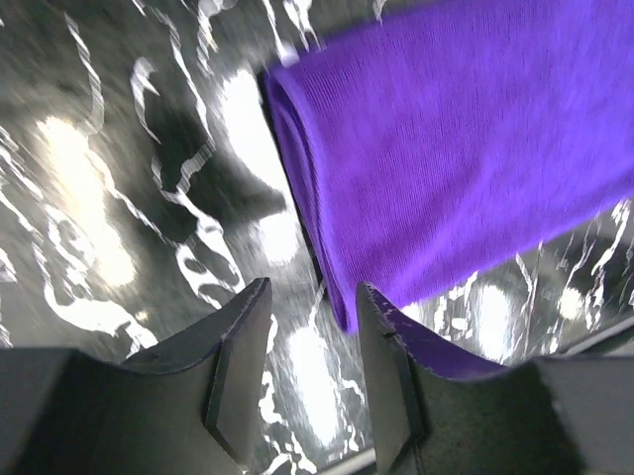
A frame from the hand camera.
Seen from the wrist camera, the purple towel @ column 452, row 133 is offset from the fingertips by 65 millimetres to the right.
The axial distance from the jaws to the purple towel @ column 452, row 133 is 76 millimetres.
